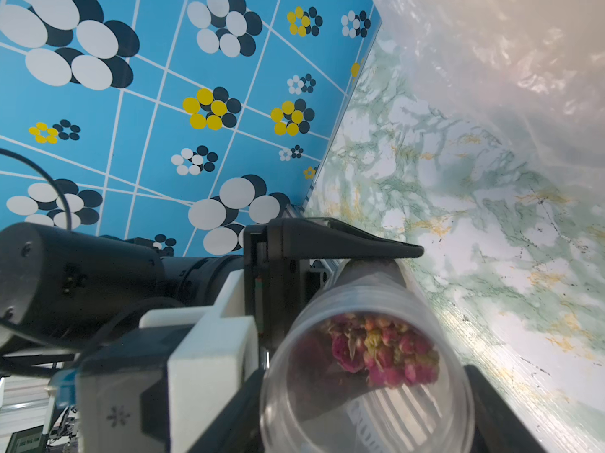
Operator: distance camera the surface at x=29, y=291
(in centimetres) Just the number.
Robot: 14.8
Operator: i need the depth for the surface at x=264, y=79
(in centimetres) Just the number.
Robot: 58.9
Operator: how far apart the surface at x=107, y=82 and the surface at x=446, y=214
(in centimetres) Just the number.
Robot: 57.5
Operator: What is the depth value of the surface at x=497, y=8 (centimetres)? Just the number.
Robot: 8.9
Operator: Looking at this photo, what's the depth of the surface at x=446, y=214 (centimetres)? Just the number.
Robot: 35.0
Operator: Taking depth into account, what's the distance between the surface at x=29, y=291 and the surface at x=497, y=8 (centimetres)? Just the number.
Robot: 21.9
